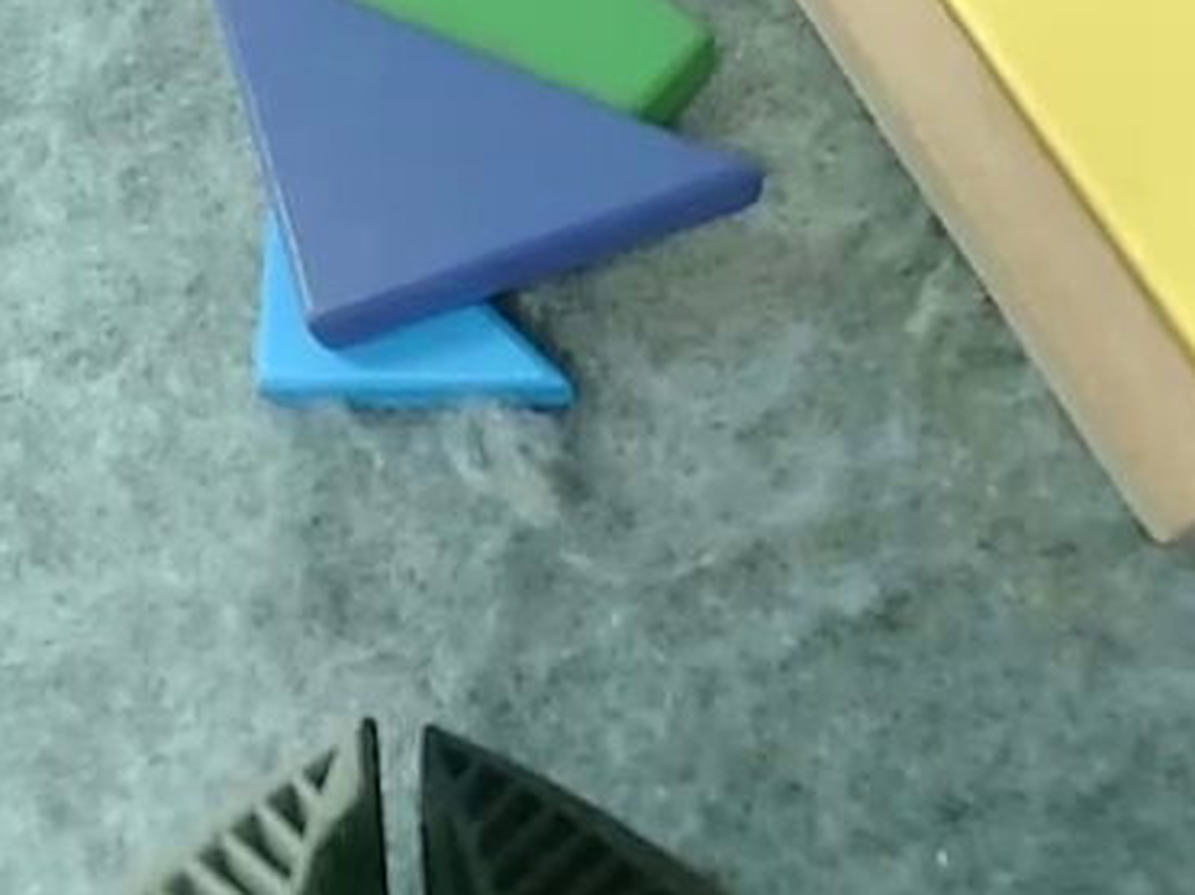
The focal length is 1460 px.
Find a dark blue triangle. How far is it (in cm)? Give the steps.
Position in the image: (442, 172)
Opposite edges: (375, 336), (488, 59)
Size in pixels = sqrt((488 - 375)^2 + (336 - 59)^2) = 299 px
Physical size: about 2.9 cm
Distance = focal length * physical size / size in pixels = 1460 * 2.9 / 299 = 14.2 cm
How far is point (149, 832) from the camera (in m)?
0.156
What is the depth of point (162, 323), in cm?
16.6
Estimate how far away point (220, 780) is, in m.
0.156
